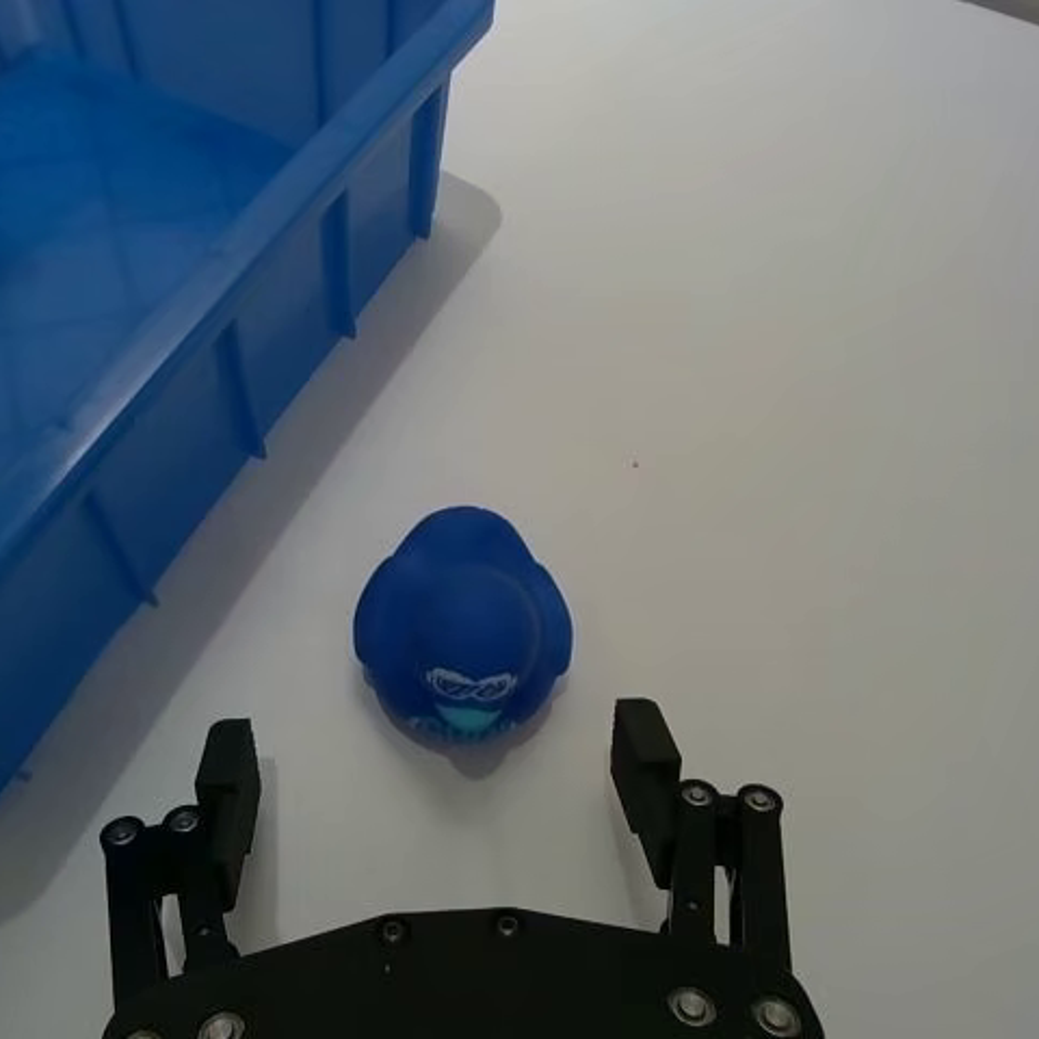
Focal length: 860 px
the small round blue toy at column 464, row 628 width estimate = 4.6 centimeters
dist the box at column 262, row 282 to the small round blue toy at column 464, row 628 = 8.1 centimeters
